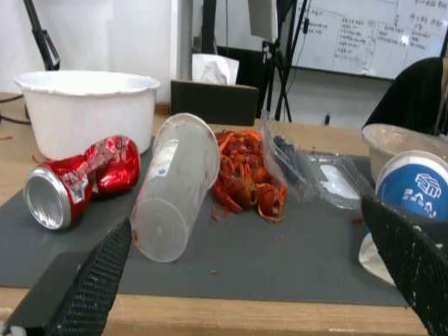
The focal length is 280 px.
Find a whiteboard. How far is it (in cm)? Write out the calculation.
Position in the image: (370, 26)
Endpoints: (307, 30), (446, 30)
Span in the image = 446 - 307 = 139 px
Real span ≈ 127.5 cm
Depth = focal length · real span / span in the image = 280 · 127.5 / 139 = 256.8 cm
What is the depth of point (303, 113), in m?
2.798
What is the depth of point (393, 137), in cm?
55.7
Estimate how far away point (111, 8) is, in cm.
73.7
